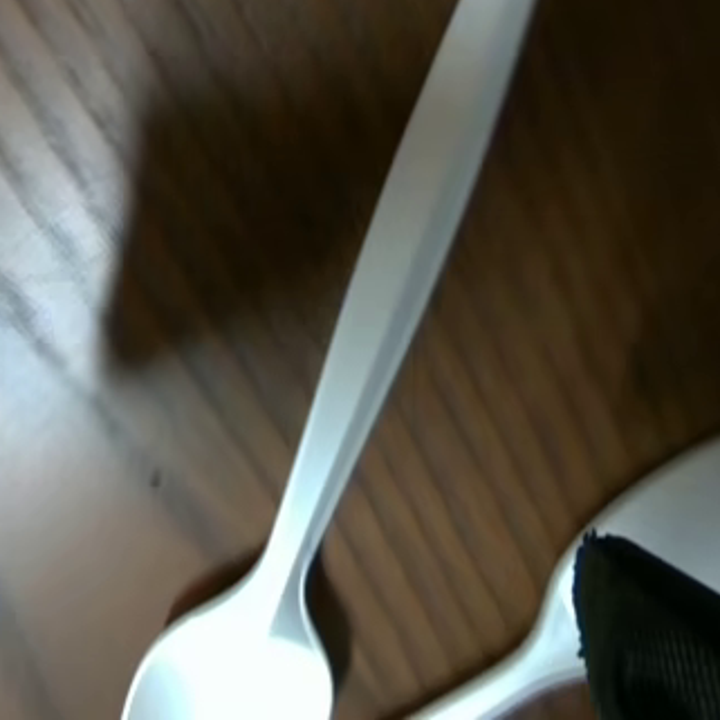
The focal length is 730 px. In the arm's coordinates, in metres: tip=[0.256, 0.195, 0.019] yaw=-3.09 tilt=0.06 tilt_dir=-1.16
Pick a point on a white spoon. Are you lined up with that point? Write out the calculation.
White spoon: at (234, 665)
Where the gripper would land: (271, 448)
Offset right in the image ≈ -0.008 m
Offset up in the image ≈ -0.049 m
Image right, in the arm's axes = (cos(yaw), sin(yaw)) = (cos(-3.09), sin(-3.09)) = (-0.999, -0.052)
Image up, in the arm's axes = (-sin(yaw), cos(yaw)) = (0.052, -0.999)
Move = offset right × image right + offset up × image up = -0.008 × (-0.999, -0.052) + (-0.049) × (0.052, -0.999) = (0.005, 0.049) m
Target = tip + move = (0.256, 0.195) + (0.005, 0.049) = (0.261, 0.244) m
Length of the move = √(0.005² + 0.049²) = 0.049 m
Lined up (within 0.02 m)? 0.049 ≥ 0.02, so no
